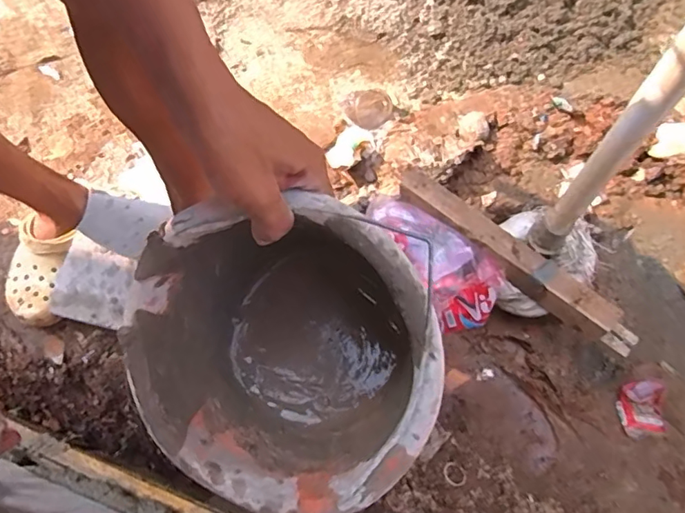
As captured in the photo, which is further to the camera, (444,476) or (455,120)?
(455,120)

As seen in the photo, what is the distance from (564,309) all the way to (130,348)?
0.535 meters

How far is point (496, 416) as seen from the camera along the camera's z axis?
29.18 inches

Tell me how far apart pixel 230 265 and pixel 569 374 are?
519mm

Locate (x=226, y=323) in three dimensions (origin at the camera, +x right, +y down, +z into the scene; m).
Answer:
(-0.113, 0.065, 0.500)

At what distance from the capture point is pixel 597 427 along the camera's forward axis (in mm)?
716

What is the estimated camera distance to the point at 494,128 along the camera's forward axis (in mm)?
883

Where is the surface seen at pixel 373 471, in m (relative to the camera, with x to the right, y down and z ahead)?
(0.022, 0.150, 0.357)

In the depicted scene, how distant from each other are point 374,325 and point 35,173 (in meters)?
0.587

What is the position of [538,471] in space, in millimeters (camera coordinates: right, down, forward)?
(274, 300, 709)

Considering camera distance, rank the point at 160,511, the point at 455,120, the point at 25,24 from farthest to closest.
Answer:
the point at 25,24 → the point at 455,120 → the point at 160,511

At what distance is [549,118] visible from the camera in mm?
867

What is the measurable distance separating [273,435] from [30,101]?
2.777 ft

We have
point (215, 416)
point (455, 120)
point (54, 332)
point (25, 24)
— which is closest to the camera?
point (215, 416)

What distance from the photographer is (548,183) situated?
866 mm

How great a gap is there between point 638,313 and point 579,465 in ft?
0.839

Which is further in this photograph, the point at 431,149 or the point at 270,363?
the point at 431,149

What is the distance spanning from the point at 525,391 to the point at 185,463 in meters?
0.517

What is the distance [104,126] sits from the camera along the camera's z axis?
0.971 meters

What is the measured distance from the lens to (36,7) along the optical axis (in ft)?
3.315

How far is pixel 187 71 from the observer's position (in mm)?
294

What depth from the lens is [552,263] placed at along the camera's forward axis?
2.282ft

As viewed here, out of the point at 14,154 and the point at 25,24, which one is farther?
the point at 25,24
